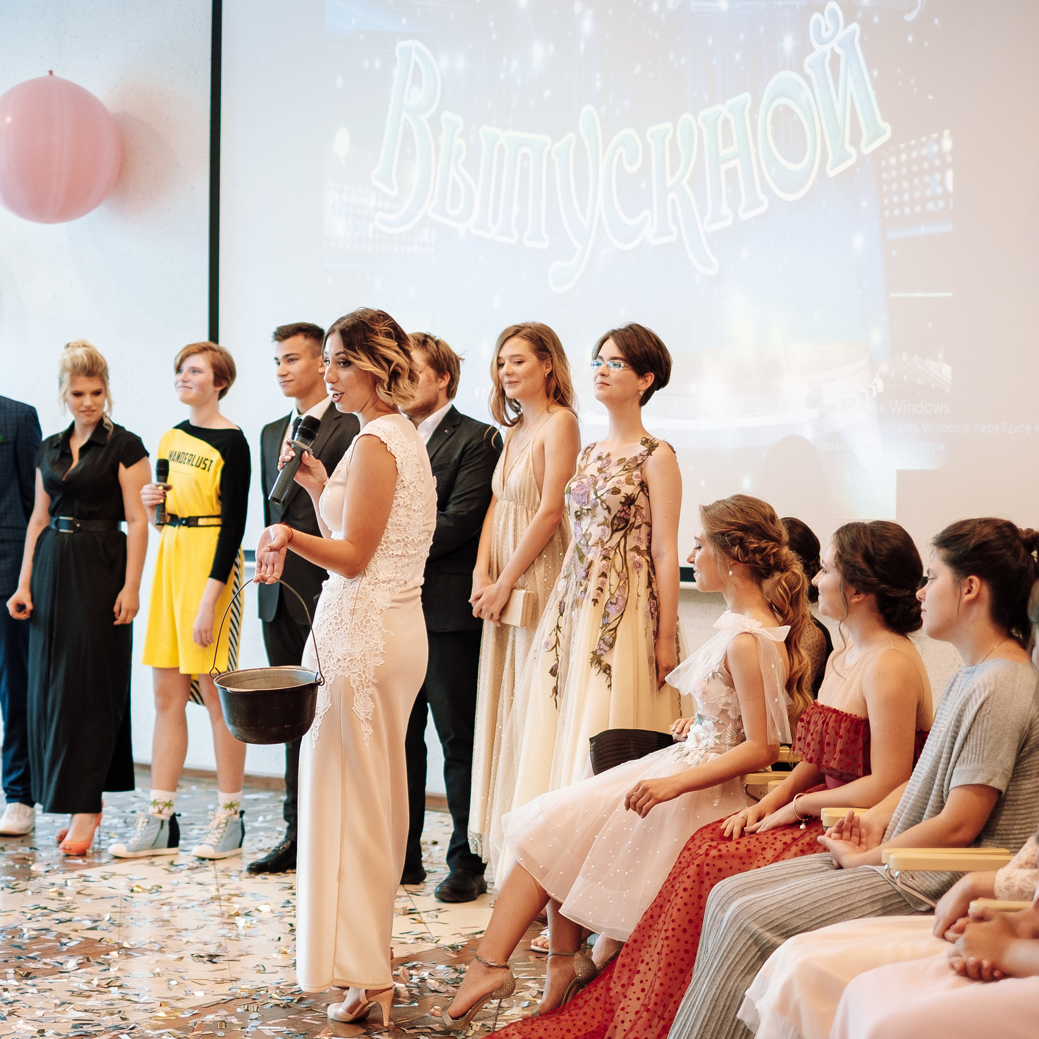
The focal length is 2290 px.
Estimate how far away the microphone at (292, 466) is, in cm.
565.0
